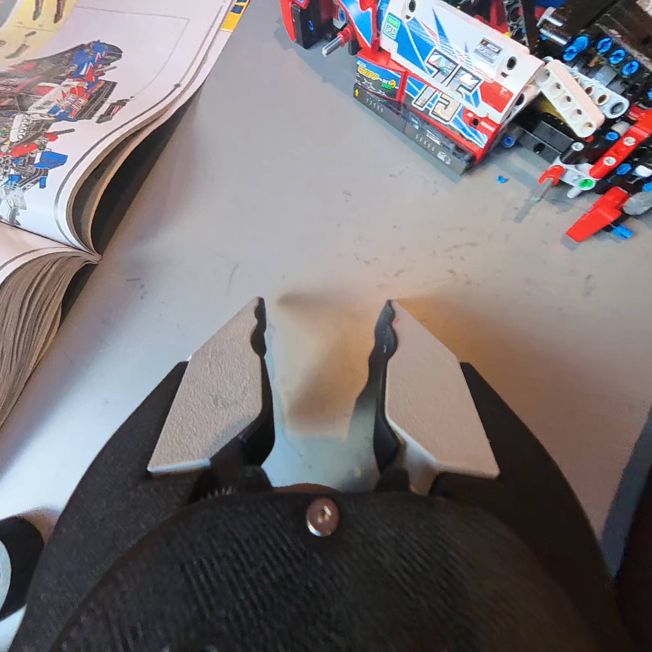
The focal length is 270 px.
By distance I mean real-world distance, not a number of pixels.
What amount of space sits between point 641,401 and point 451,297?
101 millimetres

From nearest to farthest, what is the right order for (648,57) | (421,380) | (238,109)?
(421,380)
(648,57)
(238,109)

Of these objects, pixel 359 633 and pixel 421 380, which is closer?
pixel 359 633

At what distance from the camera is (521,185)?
0.166m

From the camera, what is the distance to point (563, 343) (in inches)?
5.61

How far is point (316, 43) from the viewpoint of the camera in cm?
20.7

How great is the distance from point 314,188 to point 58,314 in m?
0.172

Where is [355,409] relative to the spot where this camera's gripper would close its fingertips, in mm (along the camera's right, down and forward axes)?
(16, 58, -10)

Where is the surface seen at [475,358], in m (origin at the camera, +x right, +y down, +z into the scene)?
(0.079, 0.017, 0.144)

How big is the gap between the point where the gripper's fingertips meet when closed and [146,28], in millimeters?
279

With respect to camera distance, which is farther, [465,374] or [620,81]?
[620,81]

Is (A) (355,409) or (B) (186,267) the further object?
(B) (186,267)

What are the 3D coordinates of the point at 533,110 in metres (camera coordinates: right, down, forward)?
(0.119, -0.123, 0.156)

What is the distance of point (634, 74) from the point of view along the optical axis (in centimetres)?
12.7

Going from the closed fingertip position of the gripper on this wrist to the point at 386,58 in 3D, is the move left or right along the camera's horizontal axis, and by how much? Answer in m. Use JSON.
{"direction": "right", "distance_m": 0.037}

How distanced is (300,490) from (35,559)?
129 millimetres

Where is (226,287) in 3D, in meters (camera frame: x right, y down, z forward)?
(-0.060, -0.023, 0.164)

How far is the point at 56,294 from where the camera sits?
15.6 cm

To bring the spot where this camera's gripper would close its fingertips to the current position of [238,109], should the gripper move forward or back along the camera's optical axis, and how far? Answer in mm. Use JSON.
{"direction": "forward", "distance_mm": 45}

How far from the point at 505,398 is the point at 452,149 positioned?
145 mm

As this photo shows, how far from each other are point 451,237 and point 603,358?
9.9 centimetres

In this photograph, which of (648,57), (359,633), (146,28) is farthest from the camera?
(146,28)

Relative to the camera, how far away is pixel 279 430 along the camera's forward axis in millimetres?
142

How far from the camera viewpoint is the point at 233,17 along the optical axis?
22.1cm

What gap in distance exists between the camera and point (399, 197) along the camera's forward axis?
0.171m

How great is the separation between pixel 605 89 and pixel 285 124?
0.177 metres

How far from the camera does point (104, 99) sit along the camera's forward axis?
0.620 feet
